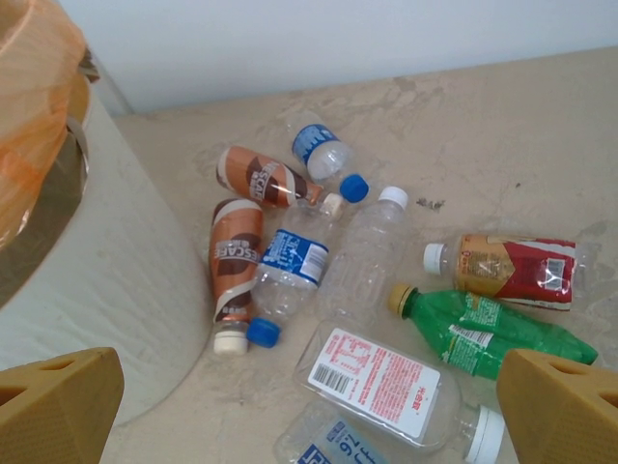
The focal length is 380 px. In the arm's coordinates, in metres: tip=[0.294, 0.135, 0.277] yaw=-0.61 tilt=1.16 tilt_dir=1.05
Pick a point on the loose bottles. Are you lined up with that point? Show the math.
Loose bottles: pixel (290, 267)
Going straight down, the gripper lands: below the image
Gap right in the image ≈ -0.070 m
Gap up in the image ≈ 0.180 m
Image right, in the arm's axes = (cos(yaw), sin(yaw)) = (cos(-0.61), sin(-0.61)) = (0.820, -0.573)
Image up, in the arm's axes = (-sin(yaw), cos(yaw)) = (0.573, 0.820)
Move = gap right × image right + gap up × image up = -0.070 × (0.820, -0.573) + 0.180 × (0.573, 0.820) = (0.046, 0.188) m
New position = tip + move = (0.294, 0.135) + (0.046, 0.188) = (0.340, 0.323) m
Distance to move = √(0.046² + 0.188²) = 0.194 m
Lined up (within 0.02 m)? 0.194 ≥ 0.02, so no
